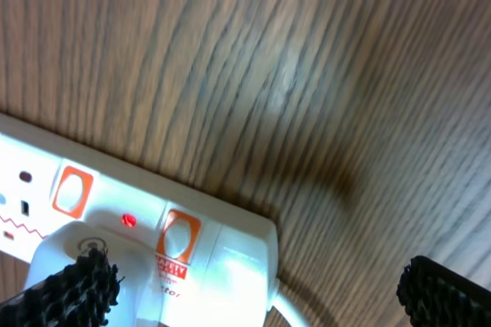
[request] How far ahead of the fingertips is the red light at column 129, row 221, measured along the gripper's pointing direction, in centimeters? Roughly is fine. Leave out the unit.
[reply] 4
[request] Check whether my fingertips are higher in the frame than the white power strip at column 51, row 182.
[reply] no
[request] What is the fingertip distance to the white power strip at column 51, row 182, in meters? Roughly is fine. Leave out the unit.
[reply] 0.11
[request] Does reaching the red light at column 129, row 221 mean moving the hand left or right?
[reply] left
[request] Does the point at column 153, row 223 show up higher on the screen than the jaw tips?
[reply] yes
